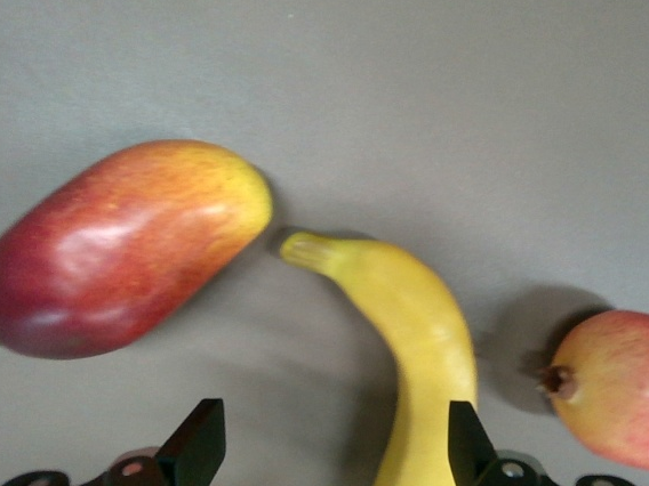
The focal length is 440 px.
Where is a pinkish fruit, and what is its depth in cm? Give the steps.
Location: (646, 390)
Opposite edges: (631, 312), (631, 466)
Size in the image = 466 − 312 = 154 px
Real size ≈ 7.0 cm
Depth = focal length × real size ÷ size in the image = 440 × 7.0 ÷ 154 = 20.0 cm
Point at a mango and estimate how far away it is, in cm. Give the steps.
Location: (127, 246)
Opposite edges: (2, 344), (231, 153)
Size in the image = √((231 − 2)² + (344 − 153)²) = 298 px
Real size ≈ 11.3 cm
Depth = focal length × real size ÷ size in the image = 440 × 11.3 ÷ 298 = 16.7 cm
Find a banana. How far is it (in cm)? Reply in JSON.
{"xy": [423, 361], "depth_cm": 20.0}
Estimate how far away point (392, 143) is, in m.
0.22
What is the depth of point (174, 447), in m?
0.12
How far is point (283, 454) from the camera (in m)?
0.23
